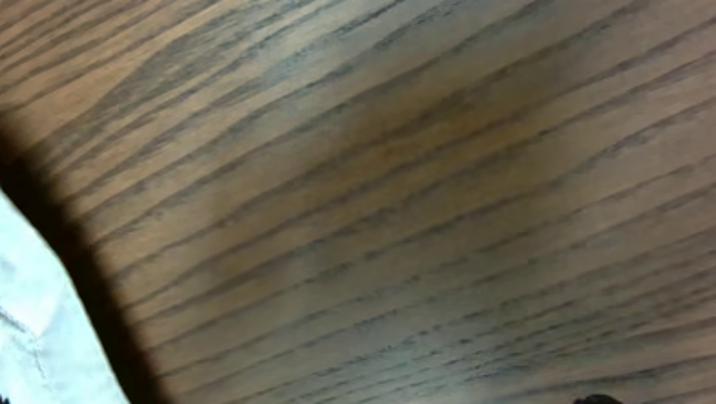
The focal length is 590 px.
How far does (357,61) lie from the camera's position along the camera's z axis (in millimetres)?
156

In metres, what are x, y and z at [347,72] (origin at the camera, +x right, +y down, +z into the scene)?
(-0.003, -0.034, 0.157)

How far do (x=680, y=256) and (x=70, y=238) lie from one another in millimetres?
171

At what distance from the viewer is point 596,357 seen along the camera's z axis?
16.9 cm

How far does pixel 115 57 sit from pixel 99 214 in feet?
0.154

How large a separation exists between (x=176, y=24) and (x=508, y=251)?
0.109 meters

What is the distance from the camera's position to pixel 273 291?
172 mm

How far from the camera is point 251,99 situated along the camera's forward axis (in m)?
0.160

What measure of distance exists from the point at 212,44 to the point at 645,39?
0.108 meters

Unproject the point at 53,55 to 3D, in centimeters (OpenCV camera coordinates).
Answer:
(-8.7, -4.2, 16.1)

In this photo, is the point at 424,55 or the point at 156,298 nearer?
the point at 424,55

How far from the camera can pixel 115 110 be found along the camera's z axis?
16.3 cm

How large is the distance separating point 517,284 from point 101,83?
129 mm

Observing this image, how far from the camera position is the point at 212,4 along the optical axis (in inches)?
6.09

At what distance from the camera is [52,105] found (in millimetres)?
164

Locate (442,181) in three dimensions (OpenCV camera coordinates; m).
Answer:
(0.022, -0.005, 0.161)

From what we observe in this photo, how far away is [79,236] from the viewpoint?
17.3 centimetres

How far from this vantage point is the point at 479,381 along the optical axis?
0.173 metres

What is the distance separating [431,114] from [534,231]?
0.041 metres
